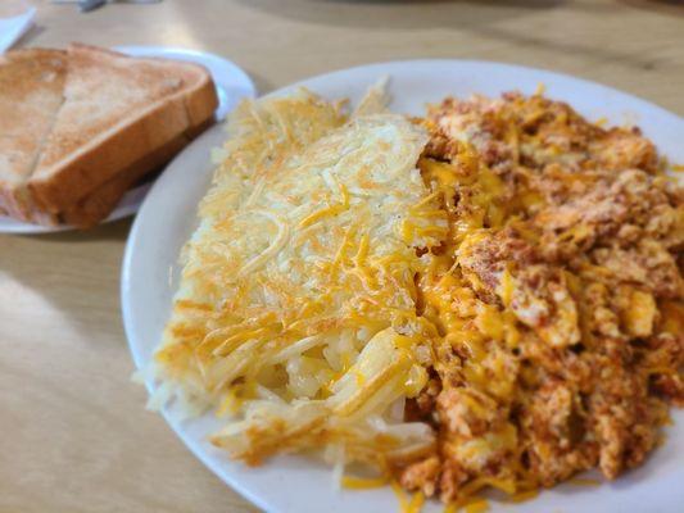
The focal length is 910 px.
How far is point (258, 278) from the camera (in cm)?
35.9
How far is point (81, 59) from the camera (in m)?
0.50
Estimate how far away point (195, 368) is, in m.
0.33
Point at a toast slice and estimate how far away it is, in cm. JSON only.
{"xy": [116, 128], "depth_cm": 43.7}
